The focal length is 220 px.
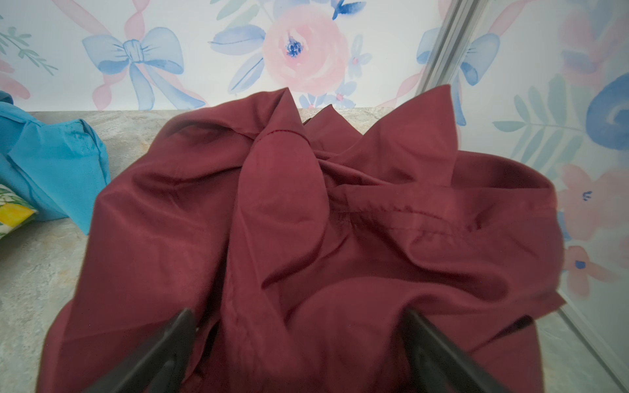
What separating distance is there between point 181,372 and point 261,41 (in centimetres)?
40.1

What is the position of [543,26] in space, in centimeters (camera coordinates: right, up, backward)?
(28.1, 18.2, -25.2)

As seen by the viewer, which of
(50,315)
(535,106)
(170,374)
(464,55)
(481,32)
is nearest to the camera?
(170,374)

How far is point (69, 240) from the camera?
0.688 feet

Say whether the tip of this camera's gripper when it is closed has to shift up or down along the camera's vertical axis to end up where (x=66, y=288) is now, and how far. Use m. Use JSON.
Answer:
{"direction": "down", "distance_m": 0.020}

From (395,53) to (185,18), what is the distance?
1.120 ft

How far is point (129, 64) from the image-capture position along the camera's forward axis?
358 millimetres

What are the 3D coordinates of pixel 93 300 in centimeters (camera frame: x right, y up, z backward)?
(-8.6, -4.1, -9.2)

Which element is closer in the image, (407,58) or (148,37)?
(148,37)

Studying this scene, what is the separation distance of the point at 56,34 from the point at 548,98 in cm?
65.8

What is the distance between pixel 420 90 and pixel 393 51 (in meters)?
0.090

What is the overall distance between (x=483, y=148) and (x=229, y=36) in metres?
0.422

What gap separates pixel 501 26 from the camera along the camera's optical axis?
0.298m

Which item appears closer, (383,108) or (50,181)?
(50,181)

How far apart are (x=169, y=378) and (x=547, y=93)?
41.0 centimetres

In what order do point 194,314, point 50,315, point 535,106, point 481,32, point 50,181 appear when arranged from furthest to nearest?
point 481,32 > point 535,106 > point 50,181 > point 50,315 > point 194,314

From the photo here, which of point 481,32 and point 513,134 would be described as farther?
point 481,32

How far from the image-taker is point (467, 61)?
35.0cm

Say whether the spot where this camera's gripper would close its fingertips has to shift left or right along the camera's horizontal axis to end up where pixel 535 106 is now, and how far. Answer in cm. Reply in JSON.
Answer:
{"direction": "right", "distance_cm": 28.5}

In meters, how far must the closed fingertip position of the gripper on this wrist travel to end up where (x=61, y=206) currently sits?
0.251

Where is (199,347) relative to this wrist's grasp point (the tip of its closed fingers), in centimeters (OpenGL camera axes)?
(-4.7, -1.7, -1.1)

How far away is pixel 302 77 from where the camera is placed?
0.394 m

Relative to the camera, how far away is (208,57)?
362 millimetres

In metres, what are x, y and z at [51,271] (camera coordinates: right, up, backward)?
(-0.213, -0.061, -0.189)

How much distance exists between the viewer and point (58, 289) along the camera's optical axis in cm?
18.0

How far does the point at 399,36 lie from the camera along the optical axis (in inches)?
14.38

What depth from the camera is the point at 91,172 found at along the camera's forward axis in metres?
0.225
